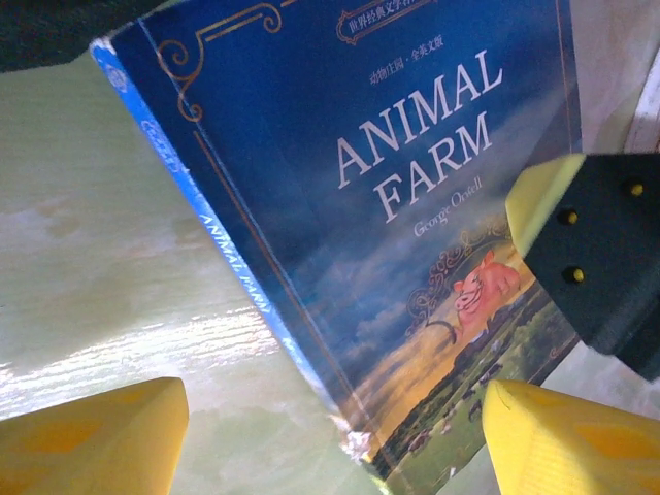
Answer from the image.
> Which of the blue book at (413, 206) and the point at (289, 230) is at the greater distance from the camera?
The blue book at (413, 206).
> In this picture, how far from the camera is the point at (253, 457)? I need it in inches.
5.7 in.
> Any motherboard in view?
No.
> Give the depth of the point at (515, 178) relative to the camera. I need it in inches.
6.2 in.
